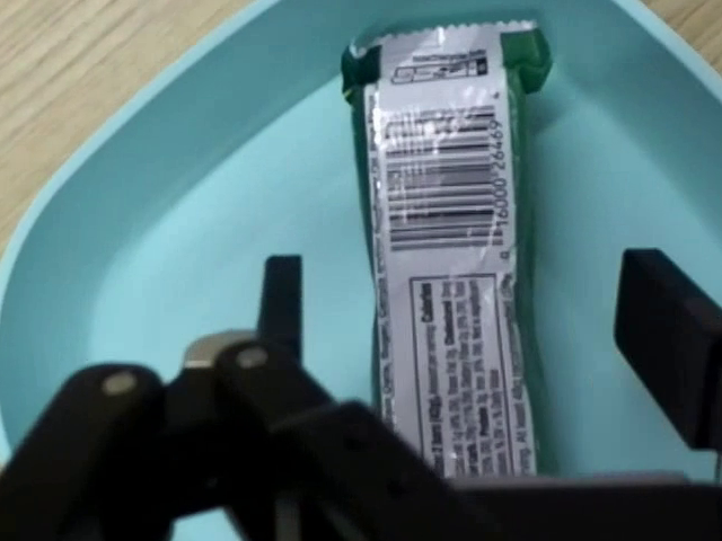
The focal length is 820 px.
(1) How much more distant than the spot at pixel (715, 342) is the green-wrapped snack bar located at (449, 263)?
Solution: Around 2.0 in.
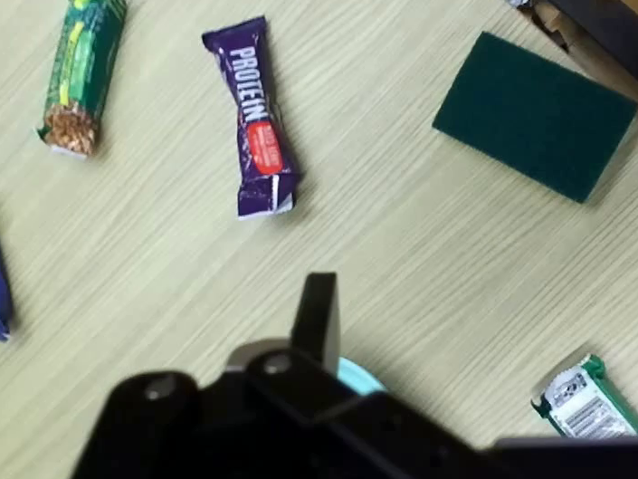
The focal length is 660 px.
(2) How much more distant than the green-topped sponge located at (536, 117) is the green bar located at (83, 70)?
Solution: Around 5.4 in.
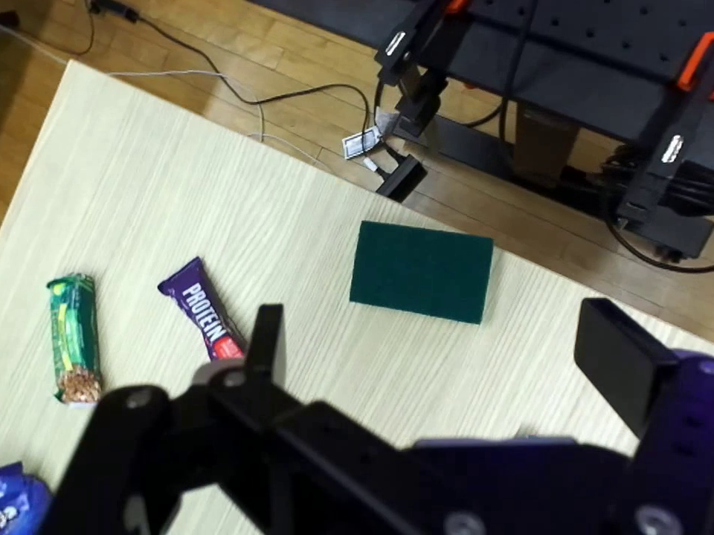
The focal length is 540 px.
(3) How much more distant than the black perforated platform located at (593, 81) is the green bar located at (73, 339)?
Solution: Around 4.9 in.
